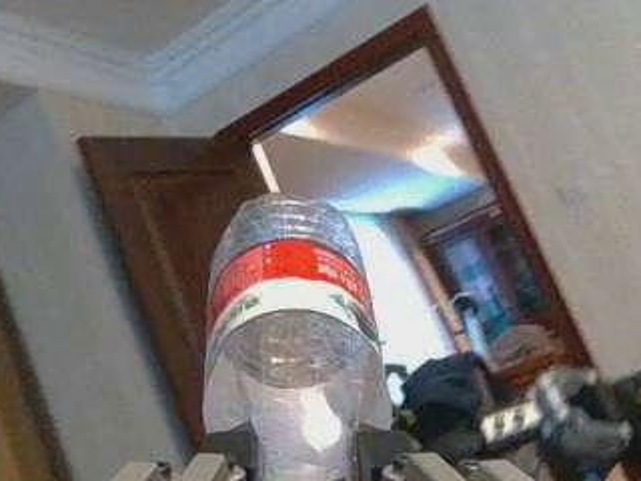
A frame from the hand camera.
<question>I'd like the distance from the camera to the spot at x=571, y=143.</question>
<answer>2.54 meters</answer>
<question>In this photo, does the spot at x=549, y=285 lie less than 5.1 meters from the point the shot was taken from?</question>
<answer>yes</answer>
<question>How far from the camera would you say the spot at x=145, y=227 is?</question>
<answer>2.43 meters</answer>
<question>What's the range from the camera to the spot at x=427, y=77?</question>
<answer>2.79 meters</answer>
